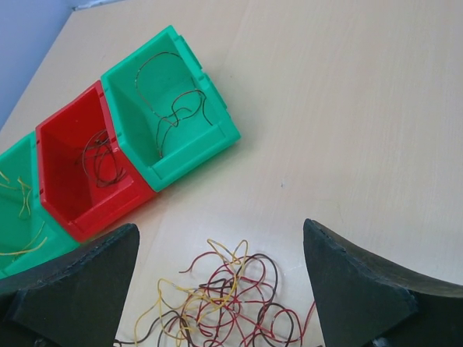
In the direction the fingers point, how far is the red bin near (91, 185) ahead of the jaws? ~21.5 cm
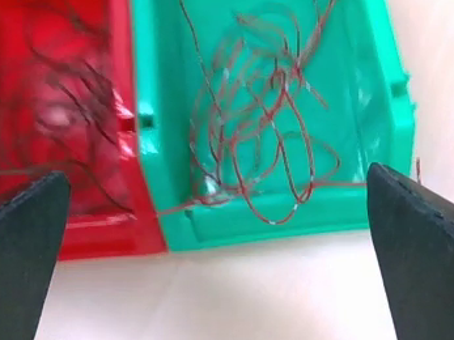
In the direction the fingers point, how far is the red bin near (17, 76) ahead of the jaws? ~13.8 cm
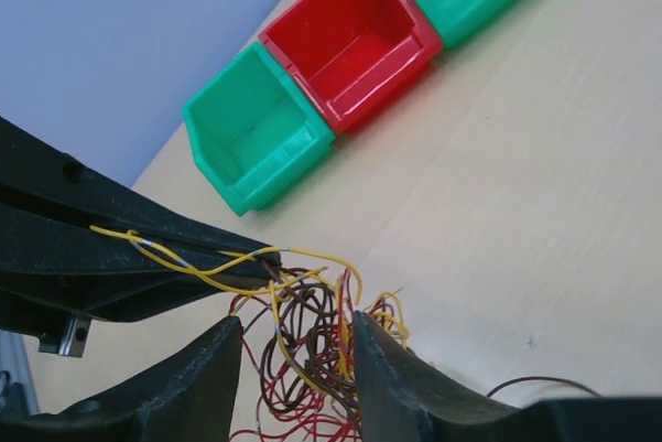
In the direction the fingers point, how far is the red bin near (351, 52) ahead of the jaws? ~43.1 cm
